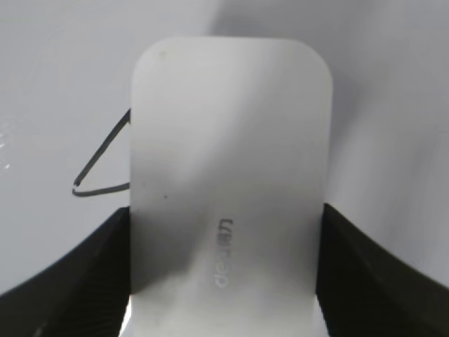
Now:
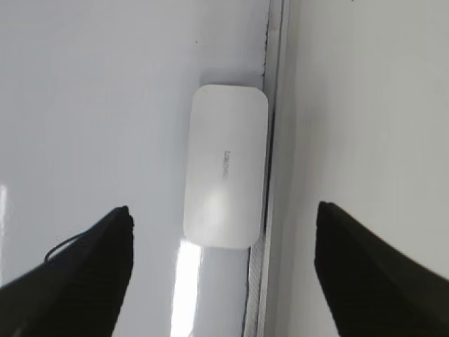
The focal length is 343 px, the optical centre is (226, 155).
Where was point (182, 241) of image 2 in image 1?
out of view
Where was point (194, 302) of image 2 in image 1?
out of view
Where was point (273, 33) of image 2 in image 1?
out of view
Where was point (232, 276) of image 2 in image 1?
out of view
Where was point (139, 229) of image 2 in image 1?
out of view
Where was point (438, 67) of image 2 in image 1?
out of view
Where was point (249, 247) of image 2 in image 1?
out of view
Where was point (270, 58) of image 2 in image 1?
out of view
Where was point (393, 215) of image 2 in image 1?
out of view
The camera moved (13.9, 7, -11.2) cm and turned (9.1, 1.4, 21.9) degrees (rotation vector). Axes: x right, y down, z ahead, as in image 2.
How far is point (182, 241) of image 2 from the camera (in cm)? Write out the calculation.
In image 1: out of view, so can't triangulate
Estimated depth ~ 30.4 cm
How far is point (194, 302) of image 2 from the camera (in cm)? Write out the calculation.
In image 1: out of view, so can't triangulate
Estimated depth ~ 30.0 cm
